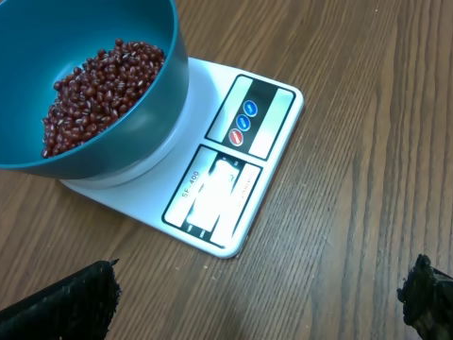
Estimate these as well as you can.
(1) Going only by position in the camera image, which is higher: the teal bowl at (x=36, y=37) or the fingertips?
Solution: In the camera image, the teal bowl at (x=36, y=37) appears higher than the fingertips.
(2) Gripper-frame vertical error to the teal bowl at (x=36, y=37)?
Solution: Move 6.1 cm up.
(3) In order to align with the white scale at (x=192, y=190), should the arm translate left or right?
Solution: The white scale at (x=192, y=190)? left.
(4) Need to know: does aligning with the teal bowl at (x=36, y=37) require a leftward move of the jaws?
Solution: yes
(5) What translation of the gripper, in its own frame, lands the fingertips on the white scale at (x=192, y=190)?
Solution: It's 5.8 cm left, 4.5 cm down and 13.5 cm forward.
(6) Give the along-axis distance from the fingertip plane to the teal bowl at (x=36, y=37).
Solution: The teal bowl at (x=36, y=37): 20.2 cm.
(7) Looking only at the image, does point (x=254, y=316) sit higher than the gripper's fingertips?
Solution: No.
